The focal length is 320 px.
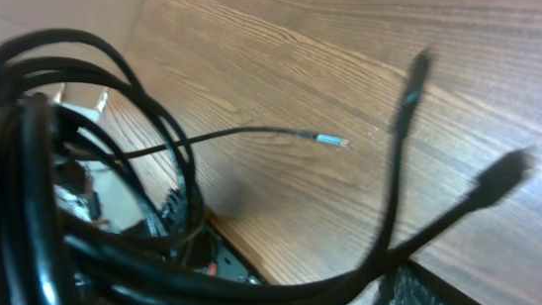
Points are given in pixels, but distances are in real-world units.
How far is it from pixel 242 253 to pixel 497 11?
490 millimetres

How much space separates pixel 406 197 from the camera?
0.402m

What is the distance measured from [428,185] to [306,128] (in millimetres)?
195

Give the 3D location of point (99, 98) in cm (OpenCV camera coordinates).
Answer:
(-46.2, -14.5, 87.4)

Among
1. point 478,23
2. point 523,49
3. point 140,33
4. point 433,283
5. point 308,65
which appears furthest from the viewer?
point 140,33

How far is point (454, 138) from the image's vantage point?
0.378 m

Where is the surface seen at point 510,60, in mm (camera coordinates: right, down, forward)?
(272, -104, 356)

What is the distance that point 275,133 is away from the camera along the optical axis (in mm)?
533

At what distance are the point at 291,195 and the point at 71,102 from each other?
0.664m

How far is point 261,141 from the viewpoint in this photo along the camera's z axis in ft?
1.798

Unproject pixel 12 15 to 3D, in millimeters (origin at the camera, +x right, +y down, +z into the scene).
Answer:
(-532, -282, 671)

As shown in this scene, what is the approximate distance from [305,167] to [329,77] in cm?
14.2

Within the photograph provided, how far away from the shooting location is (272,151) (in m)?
0.531

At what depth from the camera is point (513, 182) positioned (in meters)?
0.339

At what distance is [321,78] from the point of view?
0.495 metres

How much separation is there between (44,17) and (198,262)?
2.081 feet

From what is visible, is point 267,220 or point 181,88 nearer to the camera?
point 267,220

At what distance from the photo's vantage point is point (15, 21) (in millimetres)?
678

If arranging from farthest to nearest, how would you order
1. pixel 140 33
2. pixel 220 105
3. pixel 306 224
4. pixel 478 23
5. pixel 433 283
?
pixel 140 33
pixel 220 105
pixel 306 224
pixel 478 23
pixel 433 283

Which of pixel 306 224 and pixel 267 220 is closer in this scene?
pixel 306 224

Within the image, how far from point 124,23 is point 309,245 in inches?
28.60

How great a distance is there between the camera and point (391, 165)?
41.8 centimetres
